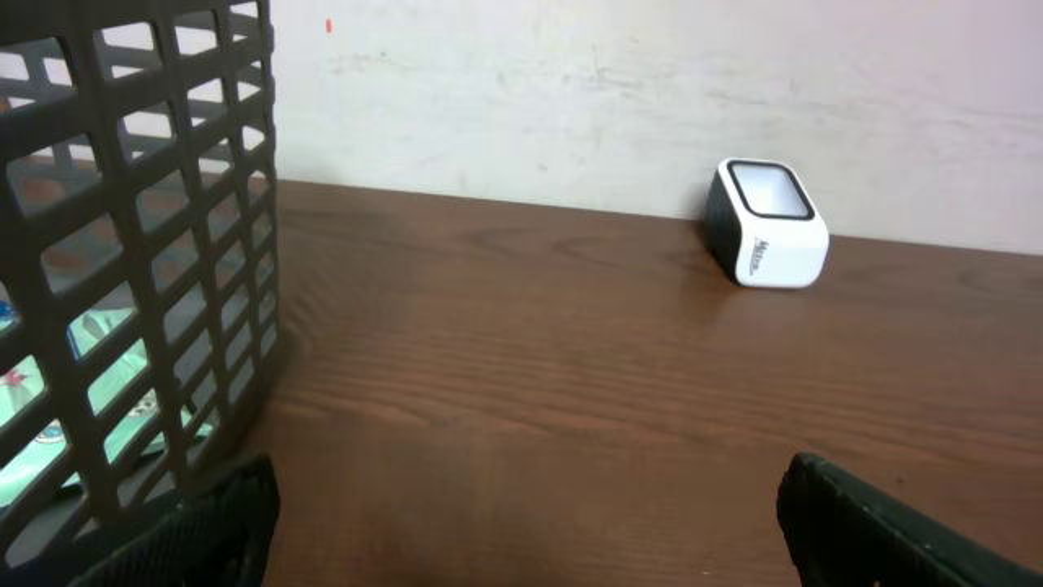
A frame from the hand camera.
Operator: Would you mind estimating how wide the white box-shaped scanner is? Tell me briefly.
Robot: That'd be about 11.5 cm.
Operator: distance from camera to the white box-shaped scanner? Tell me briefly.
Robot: Somewhere near 47.8 cm.
